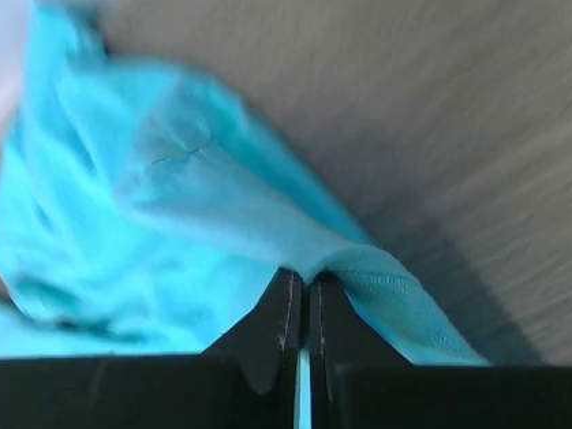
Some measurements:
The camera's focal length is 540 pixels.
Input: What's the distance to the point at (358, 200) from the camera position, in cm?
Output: roughly 20 cm
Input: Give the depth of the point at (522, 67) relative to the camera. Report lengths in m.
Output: roughly 0.17 m
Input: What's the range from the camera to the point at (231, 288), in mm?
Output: roughly 238 mm
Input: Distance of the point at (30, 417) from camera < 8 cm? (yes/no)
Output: yes
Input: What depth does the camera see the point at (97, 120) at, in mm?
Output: roughly 244 mm
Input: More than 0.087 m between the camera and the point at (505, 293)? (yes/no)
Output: yes
